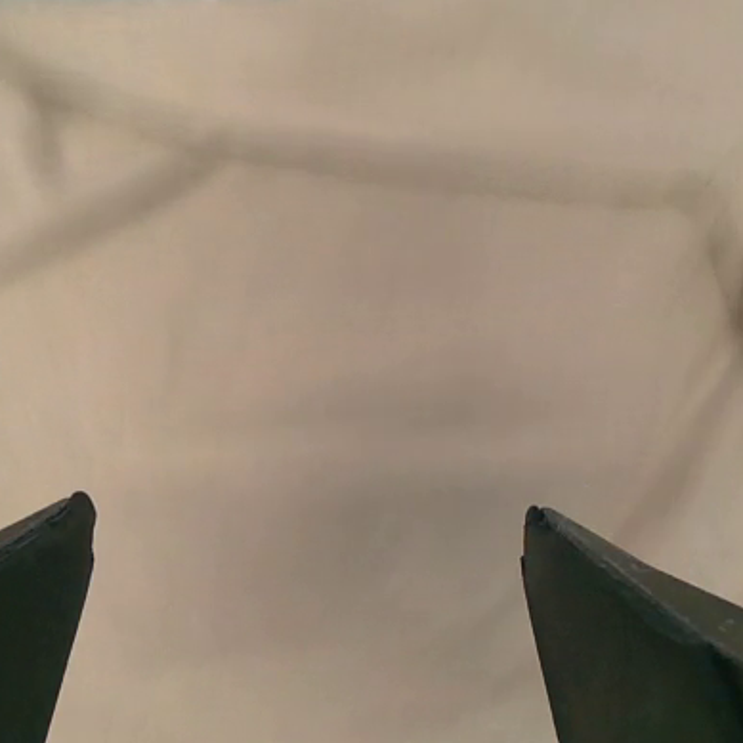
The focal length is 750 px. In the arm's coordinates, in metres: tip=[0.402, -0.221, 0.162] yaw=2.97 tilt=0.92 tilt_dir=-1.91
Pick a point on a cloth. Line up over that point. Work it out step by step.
Cloth: pixel (331, 274)
Spot straight below the gripper: (245, 481)
Error right in the image ≈ 0.032 m
Error up in the image ≈ 0.083 m
Image right, in the arm's axes = (cos(yaw), sin(yaw)) = (cos(2.97), sin(2.97)) = (-0.985, 0.171)
Image up, in the arm's axes = (-sin(yaw), cos(yaw)) = (-0.171, -0.985)
Move = error right × image right + error up × image up = 0.032 × (-0.985, 0.171) + 0.083 × (-0.171, -0.985) = (-0.046, -0.076) m
Target = tip + move = (0.402, -0.221) + (-0.046, -0.076) = (0.356, -0.297) m
Distance to move = √((-0.046)² + (-0.076)²) = 0.089 m
Lined up to begin with (within 0.02 m)? 0.089 ≥ 0.02, so no
